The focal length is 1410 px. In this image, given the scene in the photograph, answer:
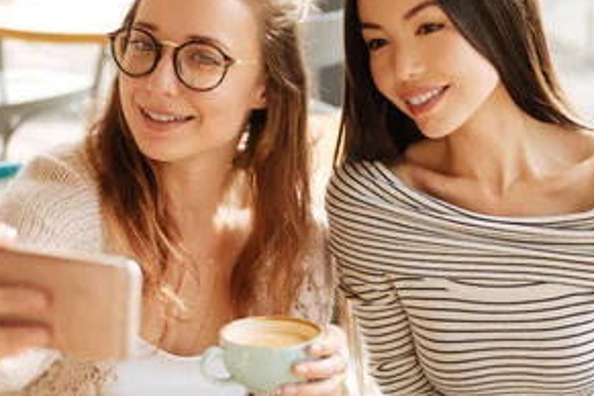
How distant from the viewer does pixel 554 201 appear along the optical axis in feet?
5.88

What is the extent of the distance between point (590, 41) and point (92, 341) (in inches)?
105

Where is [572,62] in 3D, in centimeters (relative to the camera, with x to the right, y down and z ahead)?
(72, -35, 367)

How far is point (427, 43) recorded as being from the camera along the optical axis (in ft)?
5.59

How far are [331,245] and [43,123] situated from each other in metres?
4.06

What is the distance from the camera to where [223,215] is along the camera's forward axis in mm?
1834

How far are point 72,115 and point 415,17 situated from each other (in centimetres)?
404

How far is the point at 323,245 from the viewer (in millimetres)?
1819

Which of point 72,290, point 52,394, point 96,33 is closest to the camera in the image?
point 72,290

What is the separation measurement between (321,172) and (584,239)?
35.8 inches

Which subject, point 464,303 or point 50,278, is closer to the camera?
point 50,278

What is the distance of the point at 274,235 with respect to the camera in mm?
1776

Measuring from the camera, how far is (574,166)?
1.81 m

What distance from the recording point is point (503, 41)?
174cm

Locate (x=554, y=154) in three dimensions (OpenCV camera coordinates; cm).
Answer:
(33, -6, 183)

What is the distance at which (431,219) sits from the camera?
176 cm

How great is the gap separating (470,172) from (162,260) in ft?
1.37

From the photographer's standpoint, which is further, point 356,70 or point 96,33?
point 96,33

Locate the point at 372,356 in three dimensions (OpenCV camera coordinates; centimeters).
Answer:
(10, 21, 184)

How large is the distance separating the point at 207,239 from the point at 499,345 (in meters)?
0.39

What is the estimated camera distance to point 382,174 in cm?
180

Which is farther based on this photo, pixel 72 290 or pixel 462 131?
pixel 462 131

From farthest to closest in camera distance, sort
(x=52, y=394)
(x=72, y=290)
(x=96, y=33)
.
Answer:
(x=96, y=33), (x=52, y=394), (x=72, y=290)
